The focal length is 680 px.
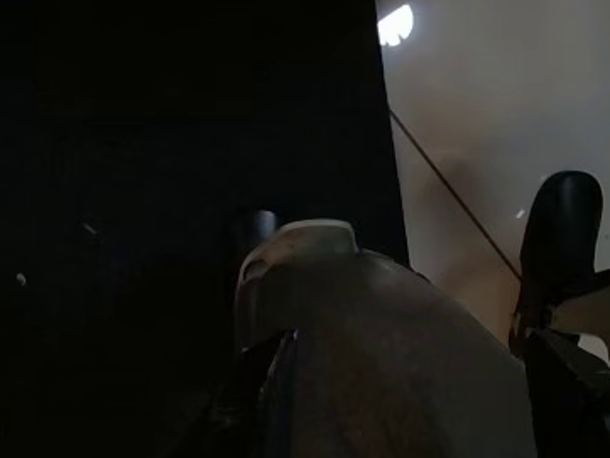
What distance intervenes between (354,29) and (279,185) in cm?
15.1

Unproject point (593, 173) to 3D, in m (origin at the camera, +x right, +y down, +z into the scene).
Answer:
(0.286, -0.056, 0.648)

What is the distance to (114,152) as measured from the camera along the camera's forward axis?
588 mm

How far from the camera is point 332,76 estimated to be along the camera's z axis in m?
0.605

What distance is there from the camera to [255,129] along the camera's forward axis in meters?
0.602

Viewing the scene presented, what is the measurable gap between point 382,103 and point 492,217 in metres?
0.153

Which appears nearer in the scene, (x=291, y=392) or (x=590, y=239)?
(x=291, y=392)

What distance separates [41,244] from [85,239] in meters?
0.036

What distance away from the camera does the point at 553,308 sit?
1.941 ft

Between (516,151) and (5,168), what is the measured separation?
451 mm

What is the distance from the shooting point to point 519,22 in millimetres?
619

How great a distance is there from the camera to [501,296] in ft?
2.164

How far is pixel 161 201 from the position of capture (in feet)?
1.965

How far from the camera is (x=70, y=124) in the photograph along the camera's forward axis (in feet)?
1.901

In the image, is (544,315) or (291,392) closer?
(291,392)

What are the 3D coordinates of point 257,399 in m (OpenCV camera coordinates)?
(-0.006, 0.023, 0.089)

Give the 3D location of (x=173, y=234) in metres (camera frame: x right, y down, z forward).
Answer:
(-0.114, 0.005, 0.605)

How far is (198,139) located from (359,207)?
0.506ft

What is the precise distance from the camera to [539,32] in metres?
0.623

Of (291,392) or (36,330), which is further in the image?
(36,330)

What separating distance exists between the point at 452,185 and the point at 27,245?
0.379 metres
